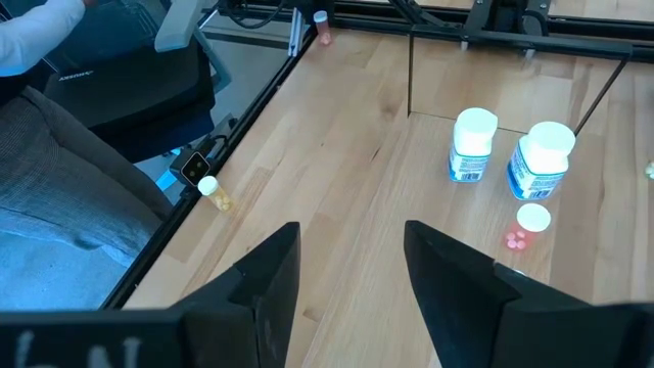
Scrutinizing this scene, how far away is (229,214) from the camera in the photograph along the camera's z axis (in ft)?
1.63

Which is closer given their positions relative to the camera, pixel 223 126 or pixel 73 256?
pixel 223 126

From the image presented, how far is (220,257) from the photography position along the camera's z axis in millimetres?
461

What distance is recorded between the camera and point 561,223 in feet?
1.31

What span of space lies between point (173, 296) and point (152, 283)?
4.2cm

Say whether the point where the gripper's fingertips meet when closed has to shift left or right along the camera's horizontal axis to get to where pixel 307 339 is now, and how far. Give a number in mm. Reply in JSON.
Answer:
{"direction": "left", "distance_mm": 31}

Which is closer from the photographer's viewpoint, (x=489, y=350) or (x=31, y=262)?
(x=489, y=350)

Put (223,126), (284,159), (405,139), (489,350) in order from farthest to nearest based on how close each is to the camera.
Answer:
1. (223,126)
2. (284,159)
3. (405,139)
4. (489,350)

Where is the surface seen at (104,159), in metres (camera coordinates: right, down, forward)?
(-0.567, -0.056, 0.845)

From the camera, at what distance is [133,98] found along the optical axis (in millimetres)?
1002

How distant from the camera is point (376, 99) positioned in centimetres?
57.1

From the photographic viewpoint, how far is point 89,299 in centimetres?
138.2

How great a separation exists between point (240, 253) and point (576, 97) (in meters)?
0.55

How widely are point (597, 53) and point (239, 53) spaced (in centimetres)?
200.1

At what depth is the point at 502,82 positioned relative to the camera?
54.1cm

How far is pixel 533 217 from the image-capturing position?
0.30 m

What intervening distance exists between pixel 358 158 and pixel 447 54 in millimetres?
280

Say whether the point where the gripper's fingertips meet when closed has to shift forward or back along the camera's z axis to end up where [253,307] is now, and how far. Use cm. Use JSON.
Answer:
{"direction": "back", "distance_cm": 5.2}

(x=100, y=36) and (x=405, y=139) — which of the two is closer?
(x=405, y=139)

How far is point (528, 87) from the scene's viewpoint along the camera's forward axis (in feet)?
1.72

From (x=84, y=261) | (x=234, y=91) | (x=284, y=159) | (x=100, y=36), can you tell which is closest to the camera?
(x=284, y=159)

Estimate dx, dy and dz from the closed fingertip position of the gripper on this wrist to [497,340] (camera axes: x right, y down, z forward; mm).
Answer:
(22, 11, -48)

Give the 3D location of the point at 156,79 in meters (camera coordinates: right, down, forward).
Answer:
(-0.528, -0.323, 1.034)

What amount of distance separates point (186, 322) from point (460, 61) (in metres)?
0.65

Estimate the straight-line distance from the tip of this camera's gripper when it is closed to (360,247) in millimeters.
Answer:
282

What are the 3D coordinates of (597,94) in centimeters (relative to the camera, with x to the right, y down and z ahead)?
(41.2, -13.2, 49.3)

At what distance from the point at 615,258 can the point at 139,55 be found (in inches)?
53.02
